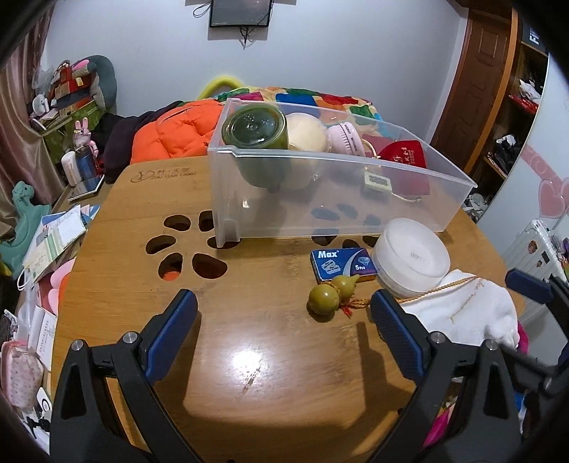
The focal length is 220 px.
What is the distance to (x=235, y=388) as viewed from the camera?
92 millimetres

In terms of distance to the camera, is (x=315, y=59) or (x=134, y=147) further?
(x=315, y=59)

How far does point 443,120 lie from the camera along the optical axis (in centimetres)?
165.9

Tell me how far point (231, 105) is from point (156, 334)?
21.8 cm

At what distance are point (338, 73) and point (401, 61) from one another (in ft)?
2.193

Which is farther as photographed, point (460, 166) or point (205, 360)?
point (460, 166)

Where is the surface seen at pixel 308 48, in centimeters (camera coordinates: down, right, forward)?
(-135.9, 17.7, 121.3)

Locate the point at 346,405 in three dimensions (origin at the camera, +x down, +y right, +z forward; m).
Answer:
(0.098, 0.035, 0.089)

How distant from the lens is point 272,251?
16.6cm

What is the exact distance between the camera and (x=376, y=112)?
0.744 metres

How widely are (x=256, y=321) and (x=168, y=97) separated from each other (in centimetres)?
179.1

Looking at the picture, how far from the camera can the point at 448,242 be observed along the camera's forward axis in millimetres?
211

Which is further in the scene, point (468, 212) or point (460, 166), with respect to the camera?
point (460, 166)

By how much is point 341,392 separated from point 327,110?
0.289 m

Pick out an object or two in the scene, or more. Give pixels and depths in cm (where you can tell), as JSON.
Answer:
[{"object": "clear plastic bin", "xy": [445, 199]}, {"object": "blue max blade box", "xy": [343, 264], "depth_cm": 15.5}, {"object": "round white jar", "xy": [411, 262], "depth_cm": 13.3}, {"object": "olive gourd charm", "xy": [329, 296], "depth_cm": 12.4}]

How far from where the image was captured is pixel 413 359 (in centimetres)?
6.0

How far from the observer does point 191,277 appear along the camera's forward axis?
5.46 inches

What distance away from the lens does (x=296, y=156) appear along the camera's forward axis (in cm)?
12.0
